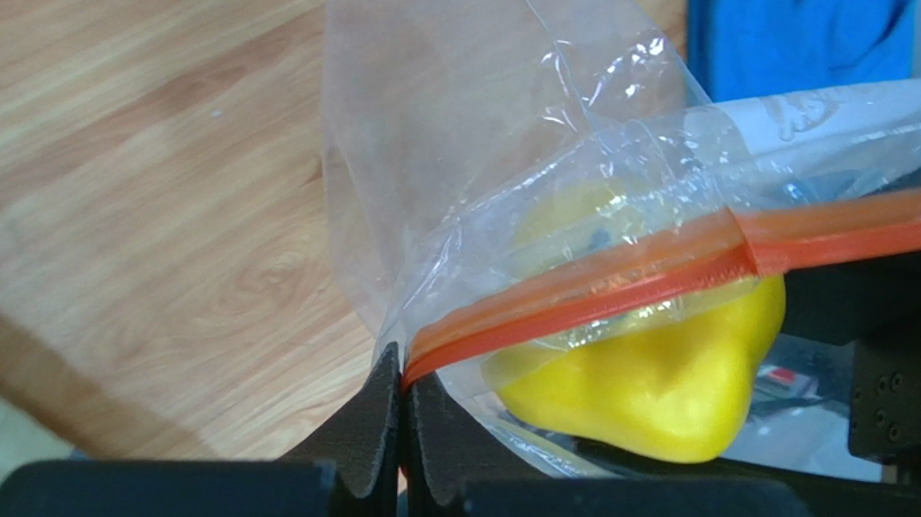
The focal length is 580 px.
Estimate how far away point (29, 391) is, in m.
0.269
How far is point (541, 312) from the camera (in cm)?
11.1
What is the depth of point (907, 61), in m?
0.468
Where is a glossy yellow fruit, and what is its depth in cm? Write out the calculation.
Location: (645, 392)
Opposite edges: (634, 331), (672, 460)
Span in pixels = √((672 - 634)² + (460 - 331)²) = 134 px
Physical span ≈ 3.2 cm
Distance from the camera = focal length × physical span / span in pixels = 580 × 3.2 / 134 = 13.9 cm
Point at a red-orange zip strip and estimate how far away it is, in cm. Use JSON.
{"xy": [732, 245], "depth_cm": 10.8}
